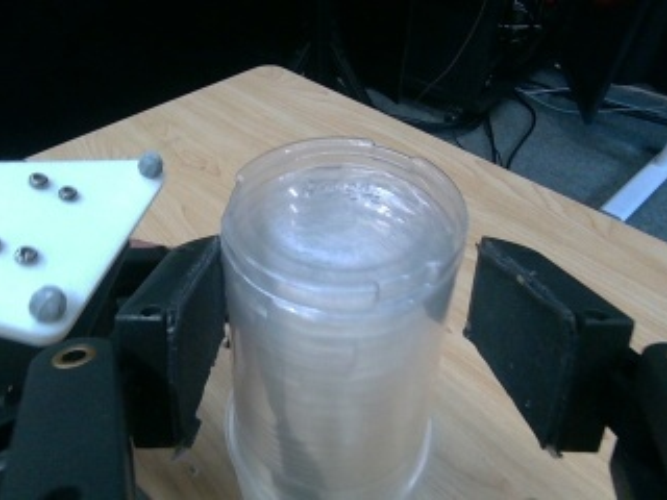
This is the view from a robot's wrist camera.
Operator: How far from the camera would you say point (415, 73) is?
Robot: 1.55m
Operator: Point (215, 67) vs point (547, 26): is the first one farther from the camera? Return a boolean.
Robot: false
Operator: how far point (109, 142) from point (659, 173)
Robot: 1.56m
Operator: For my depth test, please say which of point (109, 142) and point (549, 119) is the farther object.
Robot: point (549, 119)
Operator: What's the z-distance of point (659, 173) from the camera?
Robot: 1.43m
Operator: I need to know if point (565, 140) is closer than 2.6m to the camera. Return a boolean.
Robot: true
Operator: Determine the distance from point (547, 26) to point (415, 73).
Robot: 0.53m
